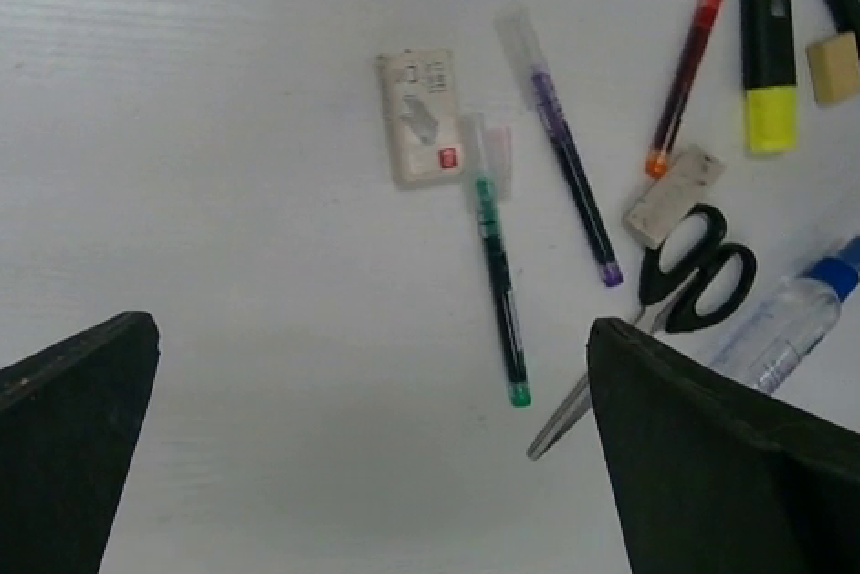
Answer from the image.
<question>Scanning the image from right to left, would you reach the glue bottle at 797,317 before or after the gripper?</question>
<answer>before</answer>
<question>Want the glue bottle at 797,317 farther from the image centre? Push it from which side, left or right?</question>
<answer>left</answer>
